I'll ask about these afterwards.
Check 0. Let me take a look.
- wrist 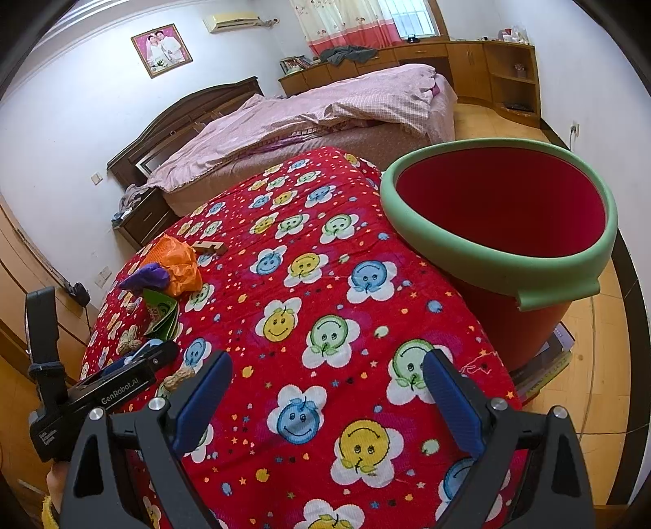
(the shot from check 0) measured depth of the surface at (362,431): 11.2 centimetres.
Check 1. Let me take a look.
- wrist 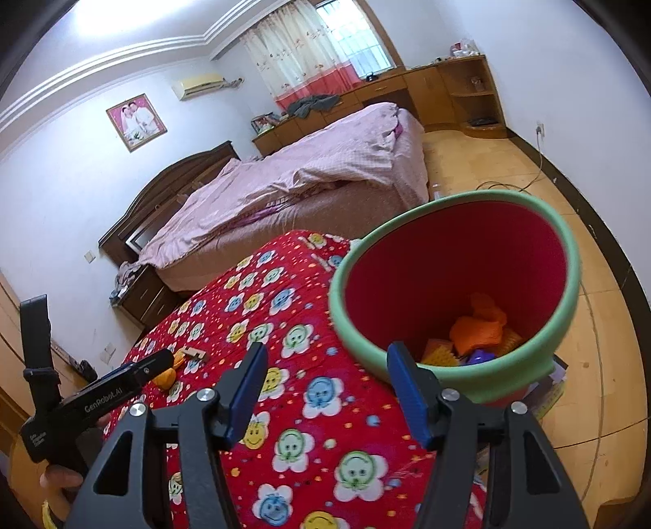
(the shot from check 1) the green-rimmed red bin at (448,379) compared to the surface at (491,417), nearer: The surface at (491,417).
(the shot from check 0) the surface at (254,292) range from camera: 21.2 centimetres.
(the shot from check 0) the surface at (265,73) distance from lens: 245.9 centimetres.
